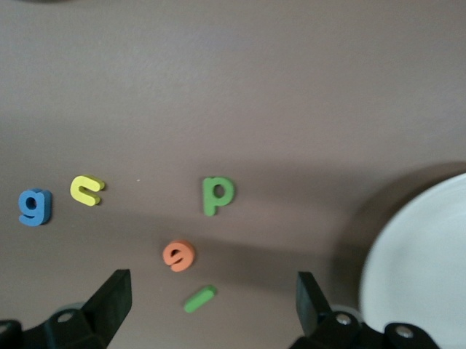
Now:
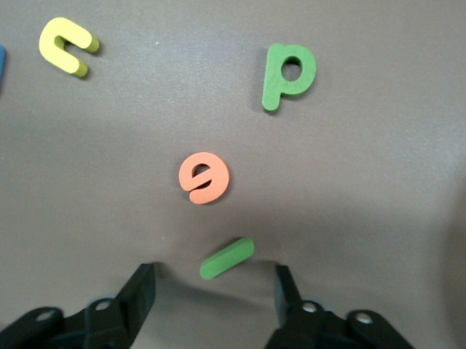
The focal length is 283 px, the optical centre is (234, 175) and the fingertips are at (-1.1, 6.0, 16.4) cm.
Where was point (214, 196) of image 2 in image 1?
[185, 267]
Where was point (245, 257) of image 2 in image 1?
[211, 297]
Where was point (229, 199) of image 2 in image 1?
[196, 265]
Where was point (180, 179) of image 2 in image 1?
[164, 259]
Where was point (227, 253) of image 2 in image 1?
[200, 296]
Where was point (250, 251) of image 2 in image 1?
[213, 293]
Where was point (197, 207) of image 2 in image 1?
[176, 273]
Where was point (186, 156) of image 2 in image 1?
[166, 244]
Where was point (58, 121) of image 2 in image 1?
[86, 230]
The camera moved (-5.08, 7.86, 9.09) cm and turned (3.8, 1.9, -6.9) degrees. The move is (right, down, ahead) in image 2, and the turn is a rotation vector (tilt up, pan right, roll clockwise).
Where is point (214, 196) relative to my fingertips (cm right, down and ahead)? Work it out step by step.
Same point in image 1: (185, 267)
Lens distortion: small
Without the rotation = (185, 267) rotated by (-3.8, -1.9, 6.9) degrees = (162, 282)
Shift in y = 282 − 196 = 86 px
Pixels from centre = 282 − 175 = 107 px
Depth = (focal length × move down − pixels from centre × move ahead) / shift = (283 × 7.86 − 107 × 9.09) / 86 = (2224.38 − 972.63) / 86 = 1251.75 / 86 = 14.6 cm
Right of the camera = (x − centre x) × depth / focal length = (214 − 234) × 14.6 / 283 = -1.0 cm
Down from the camera = (y − centre y) × depth / focal length = (196 − 175) × 14.6 / 283 = 1.1 cm
From the fingertips = (right, down, depth) − fingertips = (-1.0, 1.1, 14.6) − (-1.1, 6.0, 16.4) = (0.1, -4.9, -1.8) cm
Between the fingers? no
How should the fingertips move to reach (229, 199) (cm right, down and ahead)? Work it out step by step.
Same point in image 1: (196, 265)
Lens distortion: small
Without the rotation = (196, 265) rotated by (-3.8, -1.9, 6.9) degrees = (173, 281)
Shift in y = 281 − 199 = 82 px
Pixels from centre = 281 − 175 = 106 px
Depth = (focal length × move down − pixels from centre × move ahead) / shift = (283 × 7.86 − 106 × 9.09) / 82 = (2224.38 − 963.54) / 82 = 1260.84 / 82 = 15.4 cm
Right of the camera = (x − centre x) × depth / focal length = (229 − 234) × 15.4 / 283 = -0.3 cm
Down from the camera = (y − centre y) × depth / focal length = (199 − 175) × 15.4 / 283 = 1.3 cm
From the fingertips = (right, down, depth) − fingertips = (-0.3, 1.3, 15.4) − (-1.1, 6.0, 16.4) = (0.8, -4.7, -1.0) cm
Between the fingers? no
